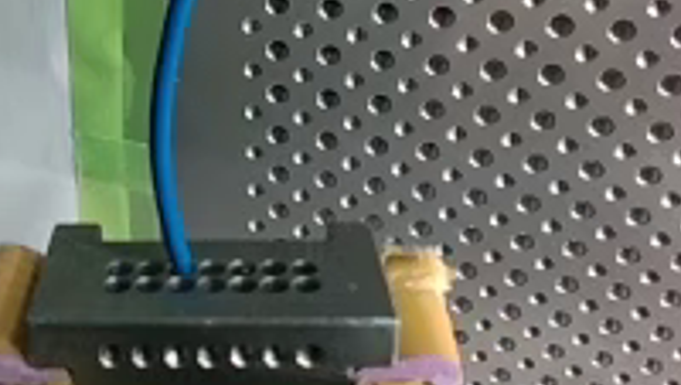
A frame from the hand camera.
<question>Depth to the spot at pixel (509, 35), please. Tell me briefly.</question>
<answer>The camera is 377 mm from the spot at pixel (509, 35).</answer>
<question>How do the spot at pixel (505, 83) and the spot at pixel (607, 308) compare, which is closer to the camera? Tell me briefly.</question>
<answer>The spot at pixel (505, 83) sits closer.</answer>
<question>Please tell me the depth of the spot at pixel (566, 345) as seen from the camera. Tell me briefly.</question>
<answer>470 mm or so.</answer>
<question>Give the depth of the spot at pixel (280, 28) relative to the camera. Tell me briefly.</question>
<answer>That's 387 mm.</answer>
